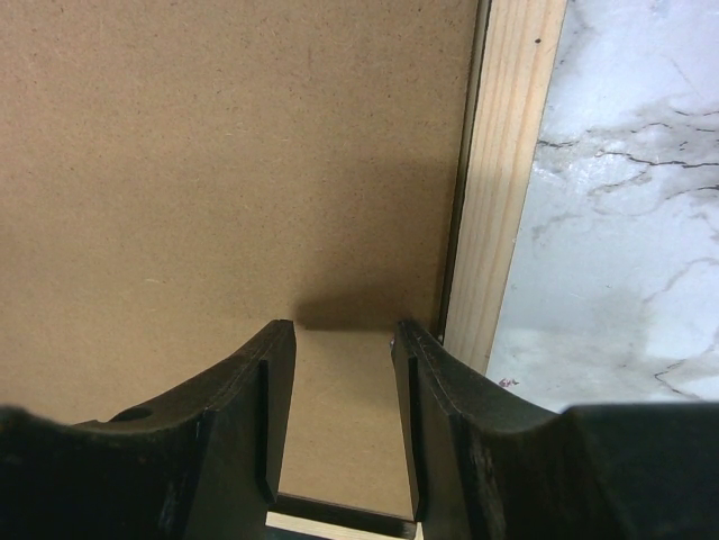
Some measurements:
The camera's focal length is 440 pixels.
### closer one? pixel [682, 493] / pixel [348, 443]
pixel [682, 493]

### What distance separates pixel [567, 443] from the camera? [mm] Number only.
33

### Which has the larger distance to the camera, pixel [422, 20] or pixel [46, 334]?
pixel [46, 334]

### depth of pixel [435, 73]
[mm] Number only.
112

